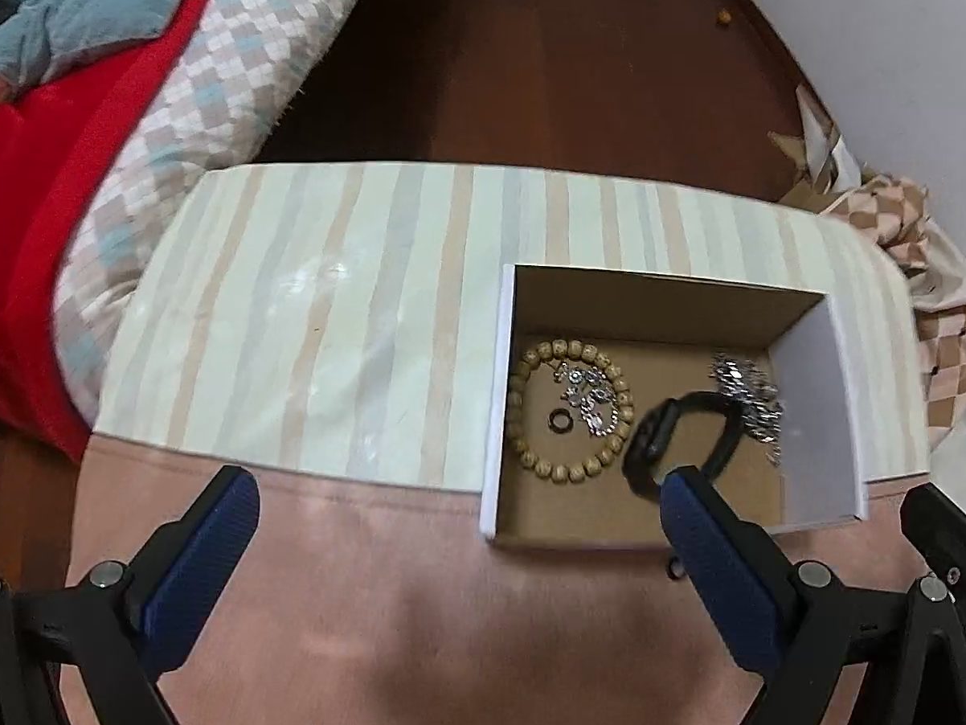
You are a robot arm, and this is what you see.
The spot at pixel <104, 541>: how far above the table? 0.0cm
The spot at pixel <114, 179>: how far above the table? 3.6cm
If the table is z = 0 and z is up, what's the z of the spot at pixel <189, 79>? 2.4cm
